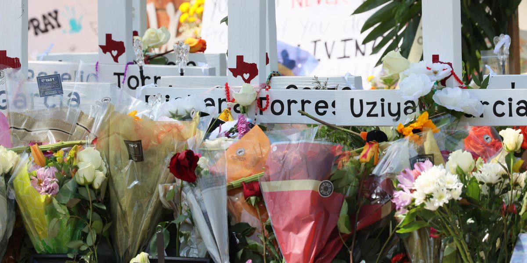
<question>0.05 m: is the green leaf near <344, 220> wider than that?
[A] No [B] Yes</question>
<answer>A</answer>
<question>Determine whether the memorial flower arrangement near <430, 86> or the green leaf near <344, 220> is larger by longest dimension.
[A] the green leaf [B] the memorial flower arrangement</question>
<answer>B</answer>
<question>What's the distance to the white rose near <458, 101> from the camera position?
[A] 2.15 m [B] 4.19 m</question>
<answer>A</answer>
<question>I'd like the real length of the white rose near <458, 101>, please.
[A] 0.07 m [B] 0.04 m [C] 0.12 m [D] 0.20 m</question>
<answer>C</answer>
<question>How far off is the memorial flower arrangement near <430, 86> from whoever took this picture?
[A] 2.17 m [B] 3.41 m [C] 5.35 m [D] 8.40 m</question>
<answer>A</answer>
